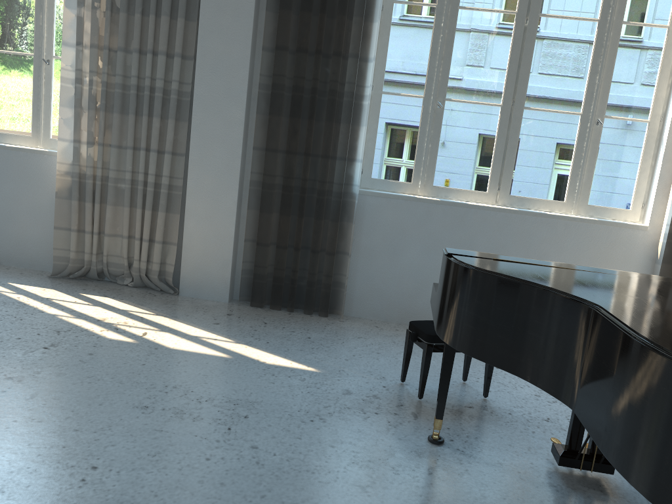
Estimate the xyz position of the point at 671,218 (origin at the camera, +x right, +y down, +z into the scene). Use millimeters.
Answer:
(2153, -260, 3741)

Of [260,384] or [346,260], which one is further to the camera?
[346,260]

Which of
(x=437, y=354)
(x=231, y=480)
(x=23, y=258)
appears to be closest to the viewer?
(x=231, y=480)

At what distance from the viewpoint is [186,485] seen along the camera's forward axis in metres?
1.93

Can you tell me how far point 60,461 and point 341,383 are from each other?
1377mm

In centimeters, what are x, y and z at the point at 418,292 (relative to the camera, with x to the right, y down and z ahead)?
(59, 24, 416)

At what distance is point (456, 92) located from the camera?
4.01 meters

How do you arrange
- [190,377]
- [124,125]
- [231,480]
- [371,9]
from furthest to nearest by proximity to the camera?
[124,125] → [371,9] → [190,377] → [231,480]

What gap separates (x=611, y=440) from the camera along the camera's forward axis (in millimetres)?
1310

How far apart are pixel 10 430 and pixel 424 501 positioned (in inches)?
59.9

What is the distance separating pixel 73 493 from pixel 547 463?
1.78m

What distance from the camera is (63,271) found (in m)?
4.31

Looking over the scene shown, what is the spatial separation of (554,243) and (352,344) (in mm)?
1583

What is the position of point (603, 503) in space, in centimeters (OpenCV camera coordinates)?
(97, 89, 212)

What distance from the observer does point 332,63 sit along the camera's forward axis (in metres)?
3.86

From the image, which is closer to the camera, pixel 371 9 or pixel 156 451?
pixel 156 451

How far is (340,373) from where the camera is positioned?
309 cm

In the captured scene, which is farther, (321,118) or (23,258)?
(23,258)

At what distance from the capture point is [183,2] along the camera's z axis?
394 centimetres

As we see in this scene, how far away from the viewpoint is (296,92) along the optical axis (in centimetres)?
391

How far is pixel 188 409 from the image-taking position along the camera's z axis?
97.4 inches

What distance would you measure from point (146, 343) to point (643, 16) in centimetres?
372

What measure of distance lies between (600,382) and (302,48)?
3099 millimetres
